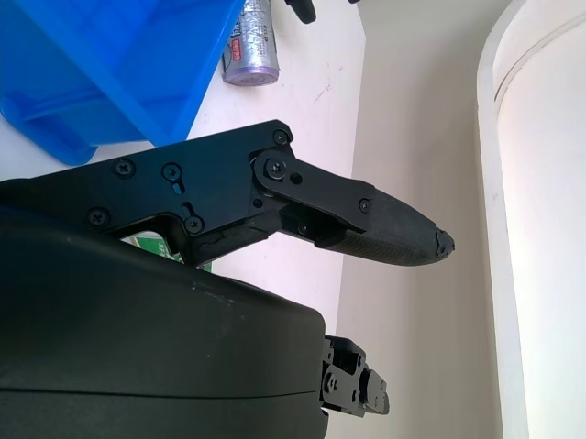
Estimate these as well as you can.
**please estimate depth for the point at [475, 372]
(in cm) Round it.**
~66 cm

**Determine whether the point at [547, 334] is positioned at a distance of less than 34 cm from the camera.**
nope

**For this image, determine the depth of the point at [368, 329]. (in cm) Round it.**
~76 cm

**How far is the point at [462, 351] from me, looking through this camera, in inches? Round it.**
~27 in

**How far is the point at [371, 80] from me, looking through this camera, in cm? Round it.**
~103 cm

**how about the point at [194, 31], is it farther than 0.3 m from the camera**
nope

